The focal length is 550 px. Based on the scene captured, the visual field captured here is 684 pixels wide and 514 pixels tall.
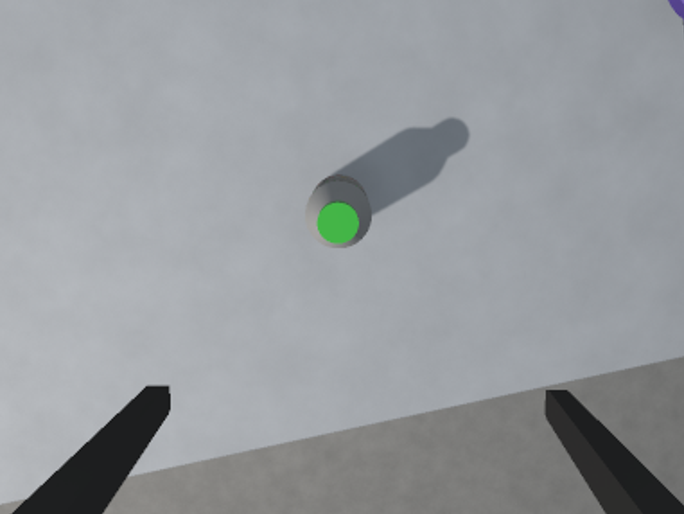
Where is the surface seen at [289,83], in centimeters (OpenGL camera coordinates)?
(-4.7, 15.8, -49.7)

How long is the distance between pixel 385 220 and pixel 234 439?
0.879 ft

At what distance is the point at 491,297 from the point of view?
1.772ft

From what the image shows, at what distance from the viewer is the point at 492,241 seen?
1.732ft

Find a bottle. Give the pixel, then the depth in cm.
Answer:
[338, 212], 39.6 cm

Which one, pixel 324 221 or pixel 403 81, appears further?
pixel 403 81

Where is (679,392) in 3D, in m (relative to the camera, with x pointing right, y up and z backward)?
(0.969, -0.389, -1.581)

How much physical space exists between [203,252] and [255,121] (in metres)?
0.133

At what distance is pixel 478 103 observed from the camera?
500 mm

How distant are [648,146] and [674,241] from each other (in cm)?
9.7

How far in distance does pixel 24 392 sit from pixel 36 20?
35.1 centimetres

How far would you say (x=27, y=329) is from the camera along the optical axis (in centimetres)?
54.8

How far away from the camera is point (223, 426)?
0.570 metres

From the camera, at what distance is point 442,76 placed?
49.5cm

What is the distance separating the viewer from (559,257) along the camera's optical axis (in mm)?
531

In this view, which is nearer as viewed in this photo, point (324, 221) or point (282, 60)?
point (324, 221)

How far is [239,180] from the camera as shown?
0.516 metres
